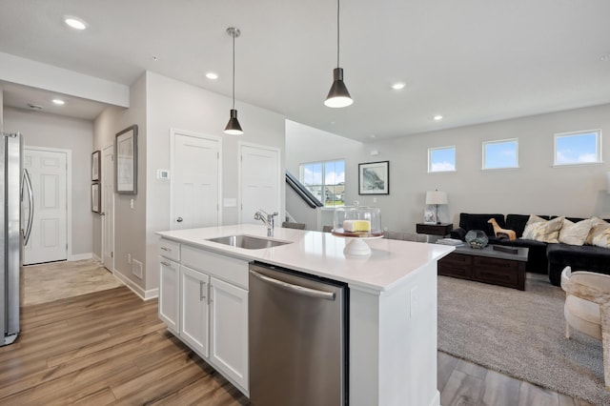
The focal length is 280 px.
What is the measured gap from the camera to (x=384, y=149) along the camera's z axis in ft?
23.6

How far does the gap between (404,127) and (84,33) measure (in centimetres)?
546

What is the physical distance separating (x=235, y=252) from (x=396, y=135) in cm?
613

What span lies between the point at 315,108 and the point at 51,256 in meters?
5.36

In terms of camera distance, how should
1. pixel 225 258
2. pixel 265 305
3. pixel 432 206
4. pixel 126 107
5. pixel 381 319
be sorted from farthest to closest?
1. pixel 432 206
2. pixel 126 107
3. pixel 225 258
4. pixel 265 305
5. pixel 381 319

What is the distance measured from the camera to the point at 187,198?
12.2 ft

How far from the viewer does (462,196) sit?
603 cm

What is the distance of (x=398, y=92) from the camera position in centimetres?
402

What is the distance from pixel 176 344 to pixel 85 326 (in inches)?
41.8

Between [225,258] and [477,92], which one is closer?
[225,258]

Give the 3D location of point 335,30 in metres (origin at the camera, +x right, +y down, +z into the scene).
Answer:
(0.28, -1.58, 2.52)

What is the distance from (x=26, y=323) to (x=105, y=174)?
8.48 feet

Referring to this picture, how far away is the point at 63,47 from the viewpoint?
2.81 m

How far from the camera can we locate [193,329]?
203cm

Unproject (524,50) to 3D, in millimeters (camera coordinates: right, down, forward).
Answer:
(2273, -1583, 2846)

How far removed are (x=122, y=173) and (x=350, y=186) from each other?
5.52 meters

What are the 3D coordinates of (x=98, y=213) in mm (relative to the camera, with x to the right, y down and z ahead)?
(-3757, 200, 5008)

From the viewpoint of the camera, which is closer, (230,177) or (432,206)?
(230,177)

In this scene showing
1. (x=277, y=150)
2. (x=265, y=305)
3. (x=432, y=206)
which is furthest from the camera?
(x=432, y=206)

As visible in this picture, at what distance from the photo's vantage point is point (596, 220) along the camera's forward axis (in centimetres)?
416

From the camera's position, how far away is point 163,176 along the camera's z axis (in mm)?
3475

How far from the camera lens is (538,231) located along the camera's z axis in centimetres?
457

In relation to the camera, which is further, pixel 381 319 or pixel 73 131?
pixel 73 131
